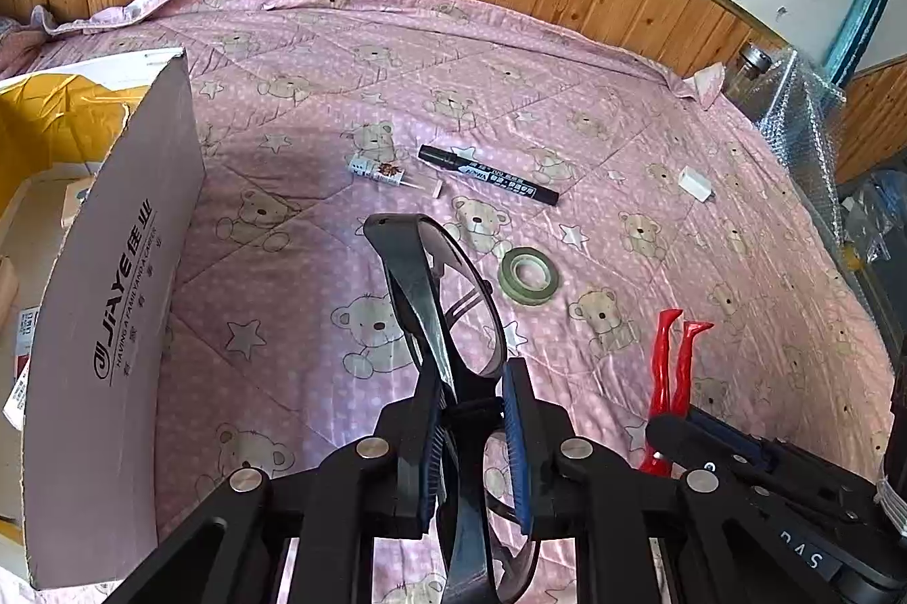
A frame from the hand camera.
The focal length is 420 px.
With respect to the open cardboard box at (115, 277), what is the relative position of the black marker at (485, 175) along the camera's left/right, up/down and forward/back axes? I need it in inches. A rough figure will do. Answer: 7 inches to the right; 3 inches up; 9 inches forward
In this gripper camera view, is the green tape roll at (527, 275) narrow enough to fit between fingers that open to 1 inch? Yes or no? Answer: no
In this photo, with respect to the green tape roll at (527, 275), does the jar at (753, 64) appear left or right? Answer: right
